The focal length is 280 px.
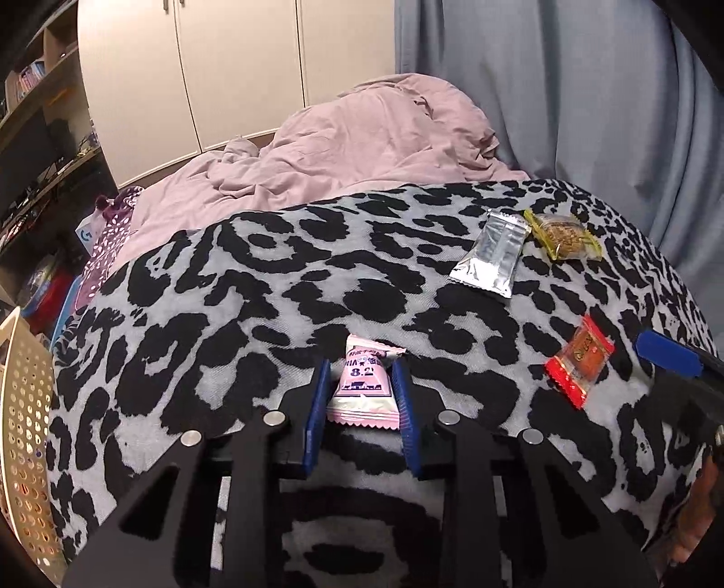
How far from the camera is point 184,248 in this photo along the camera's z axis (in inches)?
7.69

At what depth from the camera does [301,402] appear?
9.0 centimetres

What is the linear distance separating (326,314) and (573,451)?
0.160 meters

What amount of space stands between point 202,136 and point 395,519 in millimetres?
1226

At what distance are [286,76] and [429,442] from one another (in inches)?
46.12

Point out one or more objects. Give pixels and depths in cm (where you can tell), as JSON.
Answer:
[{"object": "beige perforated plastic basket", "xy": [23, 434]}, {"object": "brown grainy cake", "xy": [566, 238], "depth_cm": 17.5}, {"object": "shiny silver foil pouch", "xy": [493, 253], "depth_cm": 17.4}, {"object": "pink-and-white crimped plastic sachet", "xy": [364, 389], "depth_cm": 11.3}, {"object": "crumpled pink duvet", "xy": [362, 136], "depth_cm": 62.8}, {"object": "grey-and-black leopard-print blanket", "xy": [272, 281], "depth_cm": 17.1}]

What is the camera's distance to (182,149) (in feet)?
2.763

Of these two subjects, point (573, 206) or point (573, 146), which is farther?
point (573, 146)

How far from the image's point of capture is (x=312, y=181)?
0.530 meters

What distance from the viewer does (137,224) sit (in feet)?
2.205

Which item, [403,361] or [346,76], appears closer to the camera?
[403,361]

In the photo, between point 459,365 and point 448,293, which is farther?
point 448,293

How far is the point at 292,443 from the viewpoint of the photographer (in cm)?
7.1

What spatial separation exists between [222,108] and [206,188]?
51.0 cm

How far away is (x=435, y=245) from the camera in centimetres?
19.5

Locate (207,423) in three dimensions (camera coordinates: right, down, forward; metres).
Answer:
(-0.075, 0.062, 0.112)

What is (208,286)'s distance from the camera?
0.171 m

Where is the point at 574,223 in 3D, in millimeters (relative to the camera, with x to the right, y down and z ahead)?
(188, -64, 183)
